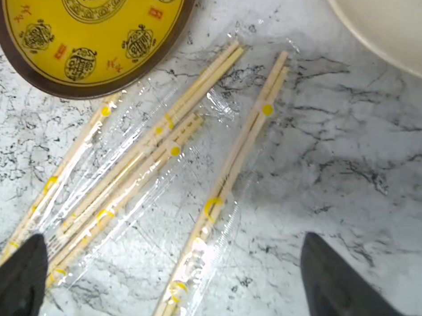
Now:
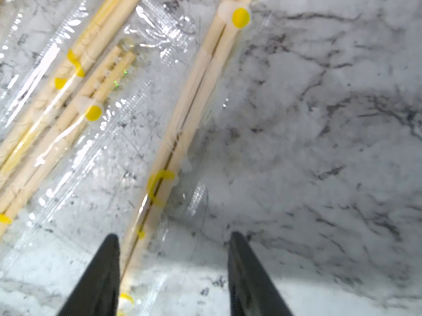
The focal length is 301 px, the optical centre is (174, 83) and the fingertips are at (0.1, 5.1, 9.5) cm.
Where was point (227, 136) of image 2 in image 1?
[255, 176]
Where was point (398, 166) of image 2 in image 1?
[368, 210]
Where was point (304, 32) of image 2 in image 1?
[304, 117]
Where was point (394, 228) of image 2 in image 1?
[368, 256]
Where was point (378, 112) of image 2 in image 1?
[352, 172]
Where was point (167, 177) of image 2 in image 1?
[218, 202]
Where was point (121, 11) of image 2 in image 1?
[198, 95]
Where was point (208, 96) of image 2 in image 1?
[247, 153]
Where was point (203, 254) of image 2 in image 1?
[235, 259]
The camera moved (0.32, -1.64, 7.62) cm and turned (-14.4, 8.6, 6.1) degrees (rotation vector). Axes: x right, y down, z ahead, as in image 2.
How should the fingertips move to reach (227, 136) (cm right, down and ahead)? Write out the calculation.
Match in image 1: (255, 176)
Lens distortion: small, but non-square pixels can throw off triangulation
Estimated depth ≈ 10.7 cm
Right of the camera = (x − centre x) × depth ÷ focal length = (227 − 174) × 10.7 ÷ 301 = 1.9 cm
Down from the camera = (y − centre y) × depth ÷ focal length = (136 − 83) × 10.7 ÷ 301 = 1.9 cm
Offset = (right, down, depth) − fingertips = (1.9, 1.9, 10.7) − (0.1, 5.1, 9.5) = (1.8, -3.2, 1.2) cm
Between the fingers? no
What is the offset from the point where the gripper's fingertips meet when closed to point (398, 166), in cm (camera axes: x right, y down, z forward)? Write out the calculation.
Match in image 1: (368, 210)
Lens distortion: small
Without the rotation = (368, 210) rotated by (14.4, -8.6, -6.1) degrees = (307, 106)
Parallax in x = 307 − 398 = -91 px
Pixels from centre = 307 − 174 = 133 px
Depth = (focal length × move right − pixels from centre × move ahead) ÷ parallax = (301 × 0.32 − 133 × 7.62) ÷ (-91) = (96.32 − 1013.46) ÷ (-91) = -917.14 ÷ (-91) = 10.1 cm
Right of the camera ≈ 7.6 cm
Down from the camera ≈ 2.6 cm
Offset = (right, down, depth) − fingertips = (7.6, 2.6, 10.1) − (0.1, 5.1, 9.5) = (7.5, -2.5, 0.6) cm
Between the fingers? no
